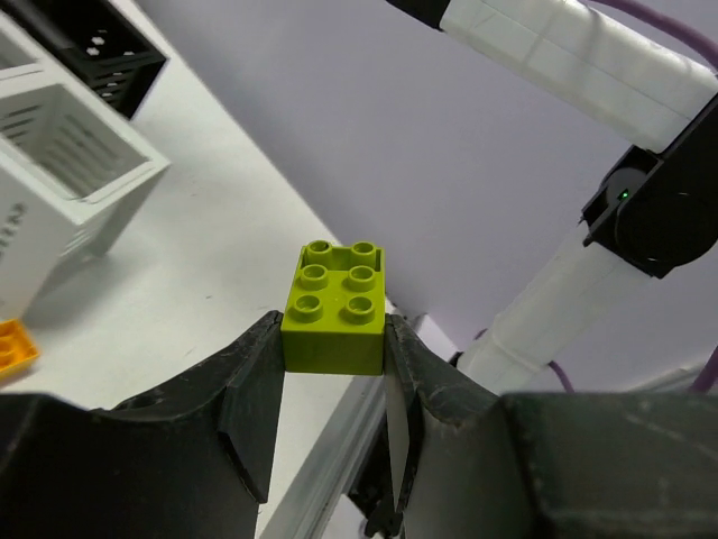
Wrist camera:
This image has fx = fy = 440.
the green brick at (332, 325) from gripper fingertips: 1.7cm.
